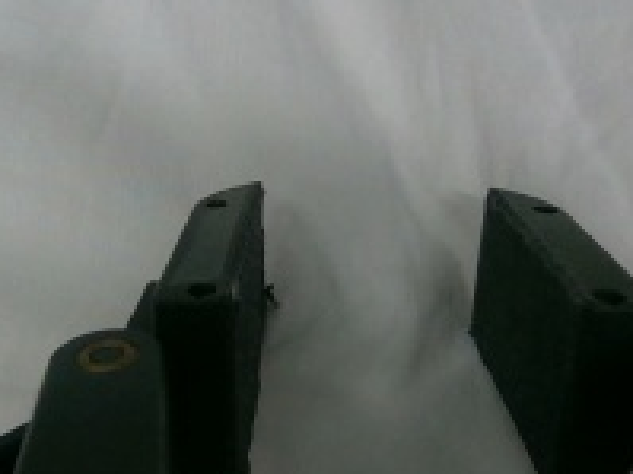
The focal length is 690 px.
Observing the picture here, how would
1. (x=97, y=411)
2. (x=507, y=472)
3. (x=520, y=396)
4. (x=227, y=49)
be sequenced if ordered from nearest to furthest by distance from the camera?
(x=97, y=411)
(x=520, y=396)
(x=507, y=472)
(x=227, y=49)

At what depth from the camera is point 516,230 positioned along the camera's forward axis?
0.090 m

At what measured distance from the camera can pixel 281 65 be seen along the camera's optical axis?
16.2 centimetres

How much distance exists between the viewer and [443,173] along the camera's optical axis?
15.5 cm

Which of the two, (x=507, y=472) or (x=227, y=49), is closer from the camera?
(x=507, y=472)

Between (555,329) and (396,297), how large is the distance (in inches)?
2.75

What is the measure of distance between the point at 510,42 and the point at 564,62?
0.013 metres

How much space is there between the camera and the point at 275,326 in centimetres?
14.0

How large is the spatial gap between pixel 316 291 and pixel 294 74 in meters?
0.052

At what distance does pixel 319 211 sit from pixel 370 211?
0.011 m

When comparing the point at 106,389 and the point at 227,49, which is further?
the point at 227,49

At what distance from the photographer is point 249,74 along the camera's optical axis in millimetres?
163

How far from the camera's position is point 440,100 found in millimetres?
160

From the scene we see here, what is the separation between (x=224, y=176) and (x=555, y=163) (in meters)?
0.075

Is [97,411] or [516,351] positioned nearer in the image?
[97,411]

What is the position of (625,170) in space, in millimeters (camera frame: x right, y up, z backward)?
(68, 15, -153)

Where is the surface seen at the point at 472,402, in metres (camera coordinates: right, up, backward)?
(0.029, -0.031, -0.132)

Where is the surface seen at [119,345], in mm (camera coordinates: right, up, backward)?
(-21, -12, -74)

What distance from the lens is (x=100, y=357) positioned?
0.072 meters

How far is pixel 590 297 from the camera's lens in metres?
0.073

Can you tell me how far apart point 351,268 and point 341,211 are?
0.043 feet

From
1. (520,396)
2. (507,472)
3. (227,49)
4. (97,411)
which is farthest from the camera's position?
(227,49)

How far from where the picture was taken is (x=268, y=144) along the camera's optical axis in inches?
6.25
